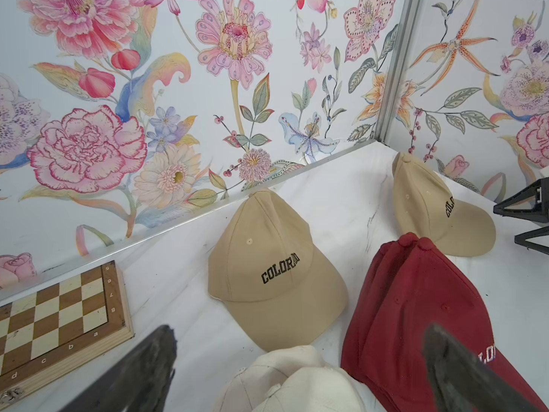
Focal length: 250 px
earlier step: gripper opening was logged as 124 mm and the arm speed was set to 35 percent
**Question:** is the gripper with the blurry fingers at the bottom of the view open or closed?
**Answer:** it's open, with its two fingers spread apart.

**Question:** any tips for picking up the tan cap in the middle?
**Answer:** pinch the brim gently, don't crush the crown

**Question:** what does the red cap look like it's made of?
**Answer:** fabric, probably cotton

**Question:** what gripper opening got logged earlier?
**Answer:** the gripper opening was logged as 124 mm.

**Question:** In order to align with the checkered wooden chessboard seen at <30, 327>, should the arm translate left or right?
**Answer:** Left

